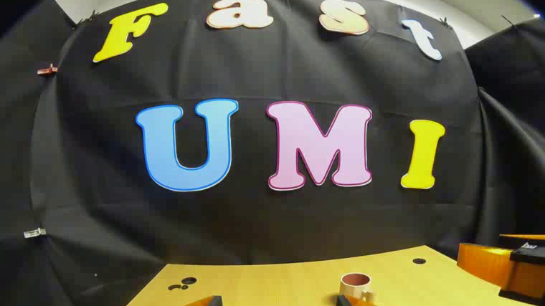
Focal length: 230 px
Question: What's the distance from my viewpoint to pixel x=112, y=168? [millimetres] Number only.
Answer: 679

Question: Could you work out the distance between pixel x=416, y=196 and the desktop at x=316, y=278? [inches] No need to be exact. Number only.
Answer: 21

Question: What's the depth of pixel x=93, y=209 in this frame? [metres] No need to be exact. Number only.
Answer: 0.62

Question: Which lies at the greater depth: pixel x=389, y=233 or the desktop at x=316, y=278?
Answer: pixel x=389, y=233

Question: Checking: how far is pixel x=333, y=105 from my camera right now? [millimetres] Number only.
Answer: 754

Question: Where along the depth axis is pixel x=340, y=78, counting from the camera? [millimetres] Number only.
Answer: 757

